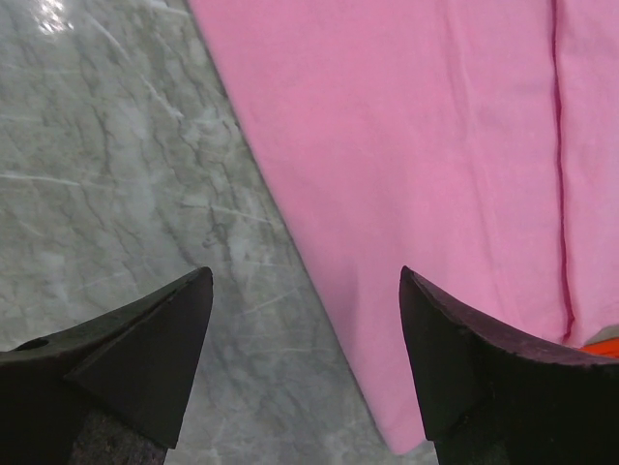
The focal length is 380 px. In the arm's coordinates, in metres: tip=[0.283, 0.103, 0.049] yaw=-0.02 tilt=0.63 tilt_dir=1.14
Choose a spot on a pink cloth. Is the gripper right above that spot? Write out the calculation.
Pink cloth: at (398, 118)
Where the gripper would land: (284, 244)
Gap right in the picture ≈ 0.057 m
Gap up in the picture ≈ 0.058 m
Picture right, in the arm's axes = (cos(yaw), sin(yaw)) = (cos(-0.02), sin(-0.02)) = (1.000, -0.020)
Picture up, in the arm's axes = (-sin(yaw), cos(yaw)) = (0.020, 1.000)
Move = gap right × picture right + gap up × picture up = 0.057 × (1.000, -0.020) + 0.058 × (0.020, 1.000) = (0.058, 0.057) m
Target = tip + move = (0.283, 0.103) + (0.058, 0.057) = (0.341, 0.160) m
Length of the move = √(0.058² + 0.057²) = 0.081 m
Lined up (within 0.02 m)? 0.081 ≥ 0.02, so no
